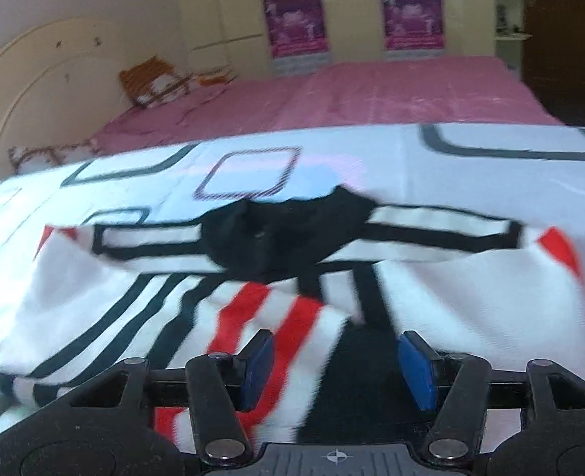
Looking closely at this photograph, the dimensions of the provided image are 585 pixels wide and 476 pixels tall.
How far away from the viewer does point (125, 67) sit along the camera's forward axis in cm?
173.4

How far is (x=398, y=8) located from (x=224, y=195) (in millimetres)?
2228

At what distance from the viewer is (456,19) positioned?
76.66 inches

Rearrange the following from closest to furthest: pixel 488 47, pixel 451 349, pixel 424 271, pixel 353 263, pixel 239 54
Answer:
pixel 451 349 → pixel 424 271 → pixel 353 263 → pixel 488 47 → pixel 239 54

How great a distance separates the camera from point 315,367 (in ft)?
0.64

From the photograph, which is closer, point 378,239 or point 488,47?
point 378,239

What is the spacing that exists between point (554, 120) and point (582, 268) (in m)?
1.02

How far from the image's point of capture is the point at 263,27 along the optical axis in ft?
7.31

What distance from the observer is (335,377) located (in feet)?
0.62

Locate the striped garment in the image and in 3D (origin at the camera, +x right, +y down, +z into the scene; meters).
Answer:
(144,303), at (-0.110, 0.047, 0.263)

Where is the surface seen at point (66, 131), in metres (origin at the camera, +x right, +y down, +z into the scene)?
(-0.985, -0.457, 1.384)

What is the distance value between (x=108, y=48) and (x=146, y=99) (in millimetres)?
353

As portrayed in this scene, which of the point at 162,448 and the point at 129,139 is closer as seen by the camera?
the point at 162,448

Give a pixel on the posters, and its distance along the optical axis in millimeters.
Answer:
(294,23), 2176 millimeters

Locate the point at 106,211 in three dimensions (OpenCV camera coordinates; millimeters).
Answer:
(-232, -33, 431)

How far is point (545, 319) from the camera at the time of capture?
18.1cm

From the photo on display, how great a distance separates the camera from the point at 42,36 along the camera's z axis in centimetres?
117.9

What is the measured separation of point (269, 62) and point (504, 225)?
2427 millimetres

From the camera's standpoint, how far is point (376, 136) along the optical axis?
1.456 ft
